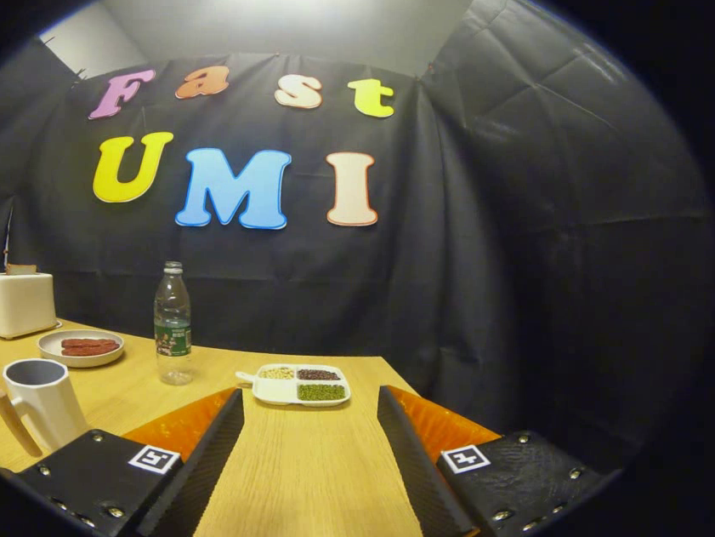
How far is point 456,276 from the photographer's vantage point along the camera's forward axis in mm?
754

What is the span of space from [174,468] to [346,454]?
0.247 metres

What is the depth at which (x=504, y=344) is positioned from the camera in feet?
2.130

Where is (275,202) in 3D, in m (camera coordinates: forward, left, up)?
(0.788, 0.238, 0.228)

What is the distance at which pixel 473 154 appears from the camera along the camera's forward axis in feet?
2.461

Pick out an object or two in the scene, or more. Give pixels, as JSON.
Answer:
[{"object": "clear bottle", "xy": [173, 334]}, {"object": "cup", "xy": [42, 402]}]

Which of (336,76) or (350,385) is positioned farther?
(336,76)

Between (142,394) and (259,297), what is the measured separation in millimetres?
503

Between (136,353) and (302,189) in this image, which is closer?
(136,353)

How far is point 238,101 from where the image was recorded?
770 mm

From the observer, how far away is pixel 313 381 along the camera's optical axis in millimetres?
392

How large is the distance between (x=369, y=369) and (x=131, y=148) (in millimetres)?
1105

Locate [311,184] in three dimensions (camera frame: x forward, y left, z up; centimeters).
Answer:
(81.6, 13.4, 29.9)

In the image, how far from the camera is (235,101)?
2.519 feet

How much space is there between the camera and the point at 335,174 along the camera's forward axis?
2.734 feet

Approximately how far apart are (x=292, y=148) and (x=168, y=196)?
0.435 metres

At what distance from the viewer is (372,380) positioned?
466mm

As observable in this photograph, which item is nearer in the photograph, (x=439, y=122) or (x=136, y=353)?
(x=136, y=353)
